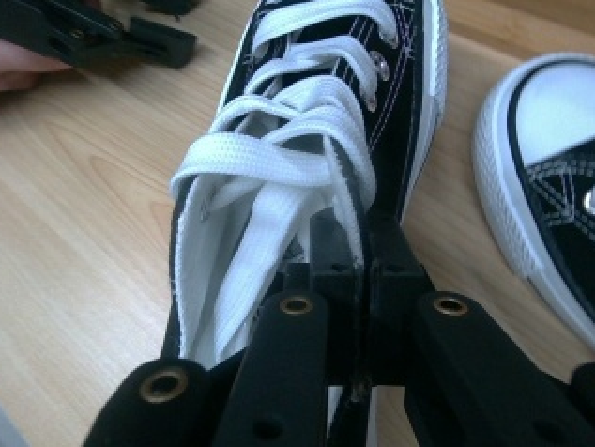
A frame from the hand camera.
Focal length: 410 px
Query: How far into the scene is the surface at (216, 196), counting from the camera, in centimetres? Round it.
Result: 12 cm
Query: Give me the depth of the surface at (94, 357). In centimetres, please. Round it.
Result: 21 cm
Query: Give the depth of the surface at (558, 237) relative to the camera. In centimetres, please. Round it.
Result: 15 cm
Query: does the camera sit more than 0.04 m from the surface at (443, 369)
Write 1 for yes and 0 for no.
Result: 1
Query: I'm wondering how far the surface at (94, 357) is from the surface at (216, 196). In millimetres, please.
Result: 144 mm
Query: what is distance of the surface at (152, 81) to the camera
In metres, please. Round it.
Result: 0.27 m
